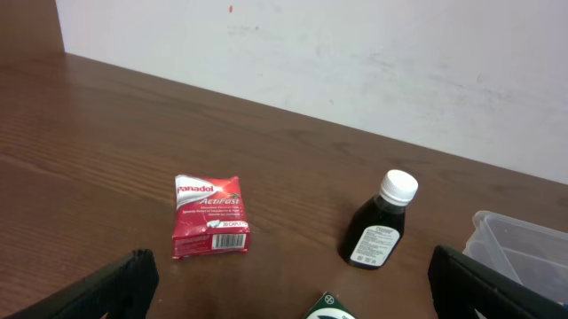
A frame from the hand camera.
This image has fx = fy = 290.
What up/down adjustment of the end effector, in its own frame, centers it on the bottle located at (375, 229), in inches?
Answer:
The up/down move of the end effector in its own frame that lines it up with the bottle located at (375, 229) is 4.3 inches down.
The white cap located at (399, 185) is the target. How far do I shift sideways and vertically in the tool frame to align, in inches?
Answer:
It's 4.0 inches to the right and 2.4 inches down in the gripper's frame.
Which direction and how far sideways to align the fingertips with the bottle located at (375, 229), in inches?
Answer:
3.4 inches to the right, roughly.
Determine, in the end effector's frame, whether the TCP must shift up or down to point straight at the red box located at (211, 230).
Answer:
In the gripper frame, the vertical direction toward the red box located at (211, 230) is down.
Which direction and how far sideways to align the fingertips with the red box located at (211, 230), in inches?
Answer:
2.7 inches to the left, roughly.
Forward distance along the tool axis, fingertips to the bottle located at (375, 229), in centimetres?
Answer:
14.8 centimetres along the approach axis.
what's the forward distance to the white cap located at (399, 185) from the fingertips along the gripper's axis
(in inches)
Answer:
Around 5.8 inches to go.
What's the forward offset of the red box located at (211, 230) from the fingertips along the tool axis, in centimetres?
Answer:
About 13.8 centimetres.
